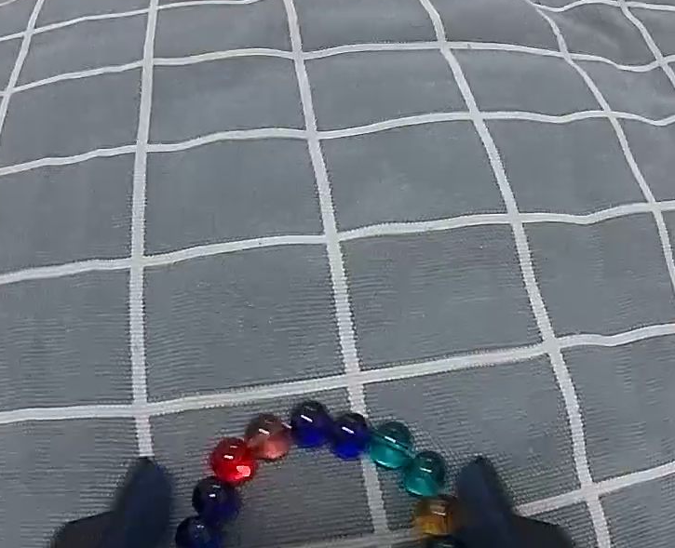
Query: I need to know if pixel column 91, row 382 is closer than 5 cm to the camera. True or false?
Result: false
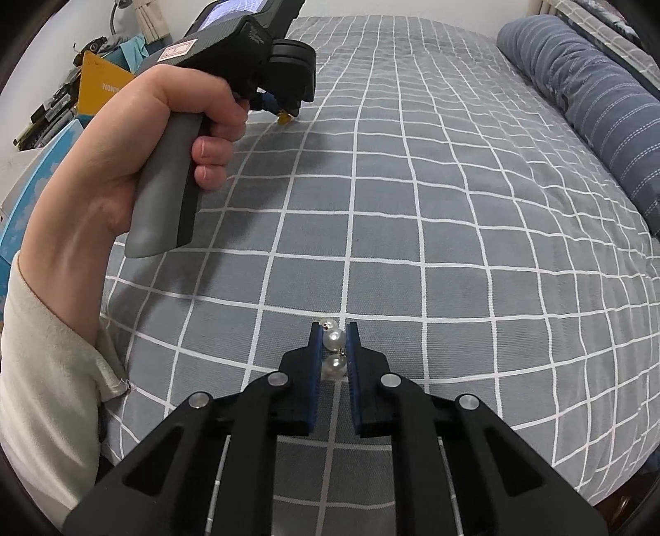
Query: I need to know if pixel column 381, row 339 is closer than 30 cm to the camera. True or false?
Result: true
